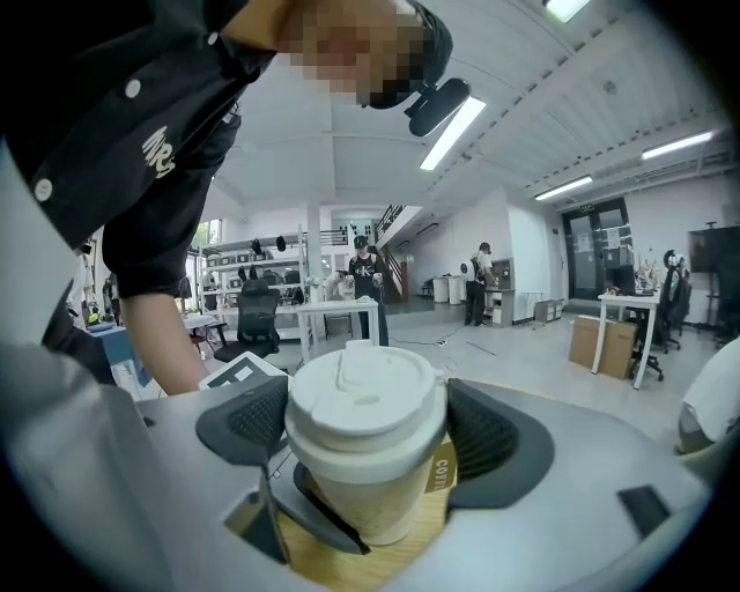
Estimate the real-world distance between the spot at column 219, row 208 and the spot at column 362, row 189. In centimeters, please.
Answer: 305.6 centimeters.
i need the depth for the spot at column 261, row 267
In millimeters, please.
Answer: 2875 millimeters.
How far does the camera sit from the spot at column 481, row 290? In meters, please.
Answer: 3.118 meters.
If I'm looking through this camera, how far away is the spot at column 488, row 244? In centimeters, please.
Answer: 308.4 centimeters.
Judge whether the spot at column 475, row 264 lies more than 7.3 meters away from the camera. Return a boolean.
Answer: False
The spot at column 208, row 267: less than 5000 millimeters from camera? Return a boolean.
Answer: True
